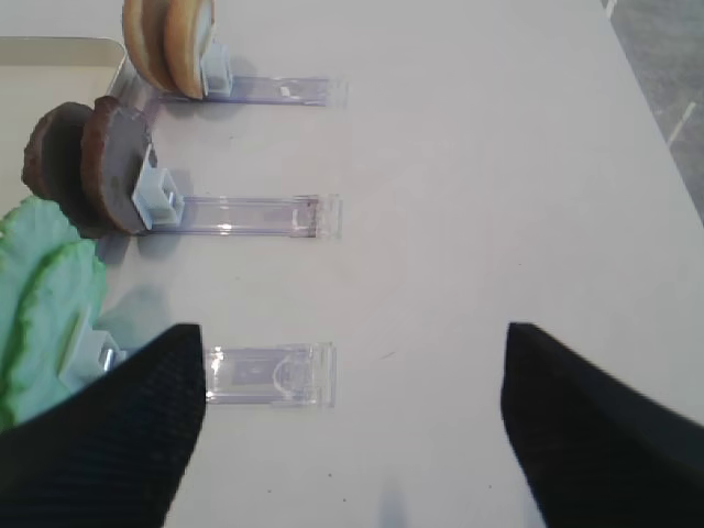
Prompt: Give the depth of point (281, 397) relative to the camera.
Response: About 30.1 cm.

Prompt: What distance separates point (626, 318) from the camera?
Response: About 34.3 cm.

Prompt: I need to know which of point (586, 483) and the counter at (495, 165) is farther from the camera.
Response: The counter at (495, 165).

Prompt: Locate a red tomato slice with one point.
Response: I don't see a red tomato slice.

